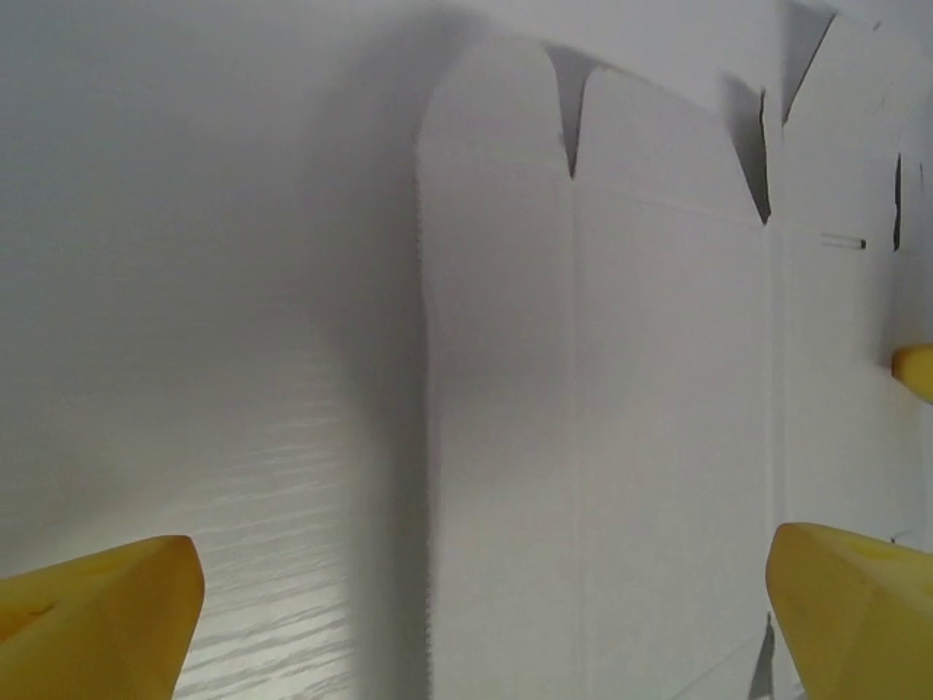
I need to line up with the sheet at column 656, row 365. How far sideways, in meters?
0.061 right
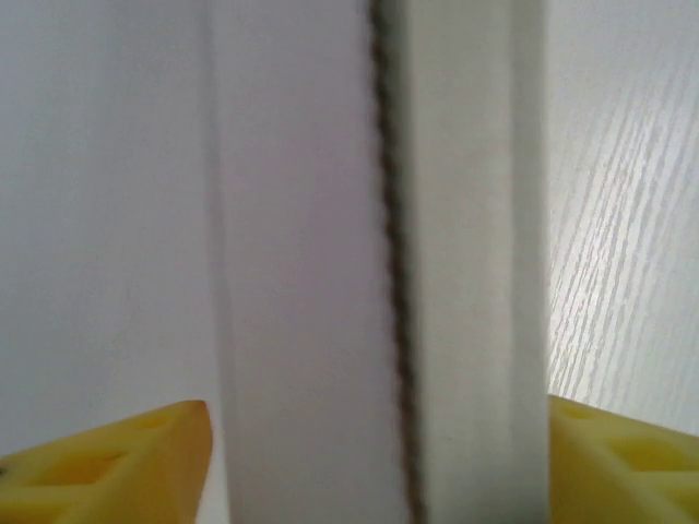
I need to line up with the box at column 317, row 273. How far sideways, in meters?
0.013 left
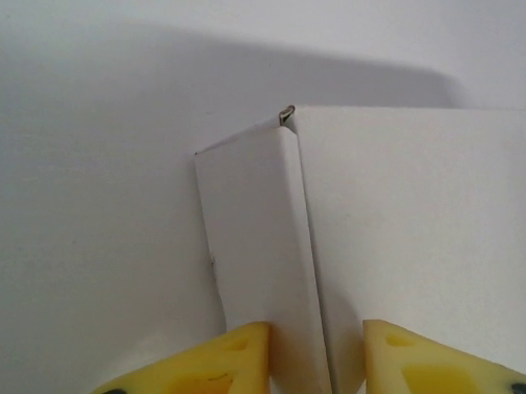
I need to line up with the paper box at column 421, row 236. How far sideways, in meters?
0.030 right
